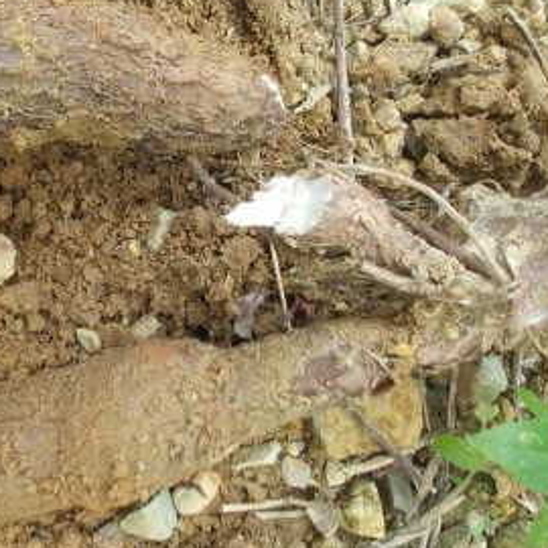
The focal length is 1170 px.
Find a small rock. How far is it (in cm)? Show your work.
Position in the image: (380, 413)
Opposite edges: (317, 443), (421, 404)
Apparent size = √((421 − 317)² + (443 − 404)²) = 111 px
Actual size ≈ 3.7 cm
Distance from the camera = focal length × actual size / apparent size = 1170 × 3.7 / 111 = 39.0 cm
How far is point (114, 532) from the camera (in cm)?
37.2
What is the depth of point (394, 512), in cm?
39.9
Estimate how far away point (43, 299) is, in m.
0.368
